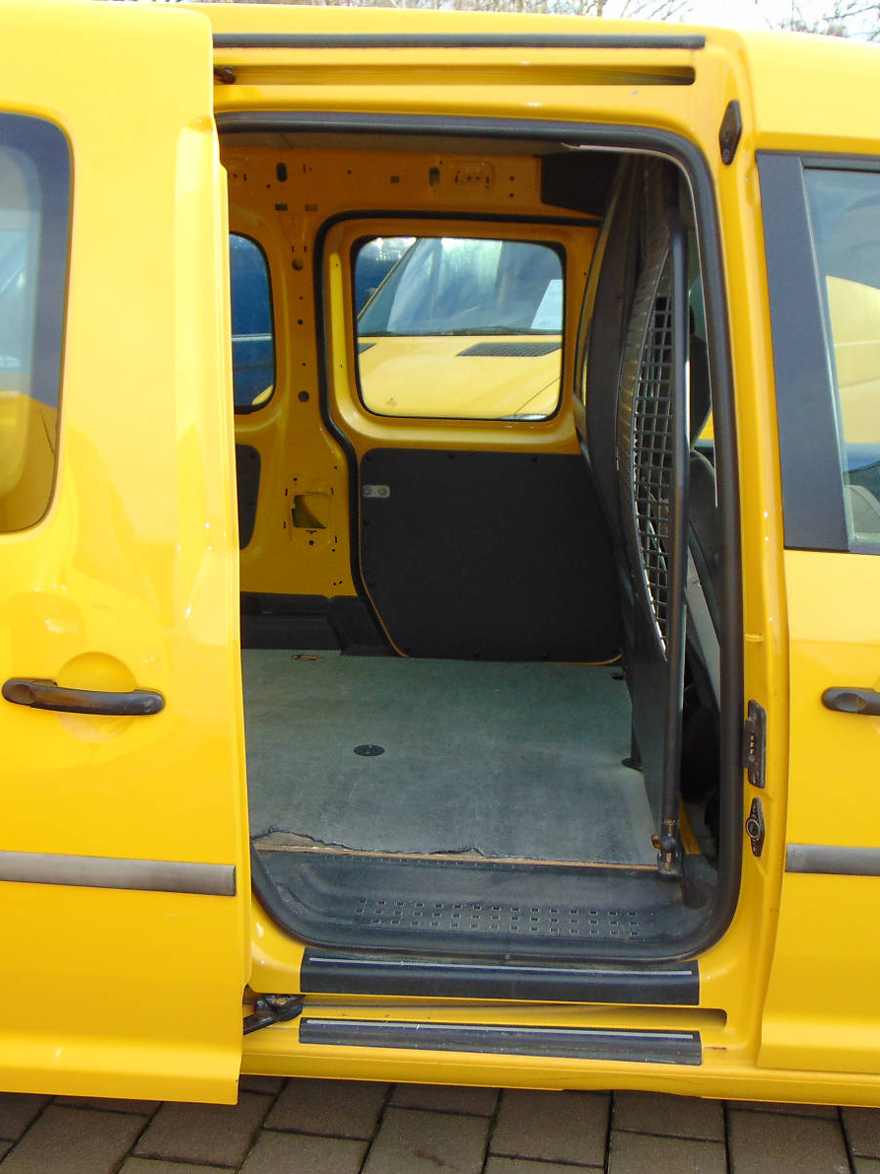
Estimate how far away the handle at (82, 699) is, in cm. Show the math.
Opposite edges: (0, 690), (163, 707)
Real size: about 20.6 cm
Size in pixels = sqrt((163 - 0)^2 + (707 - 690)^2) = 164 px
Focal length: about 1140 px
Distance from the camera = focal length * real size / size in pixels = 1140 * 20.6 / 164 = 143.2 cm
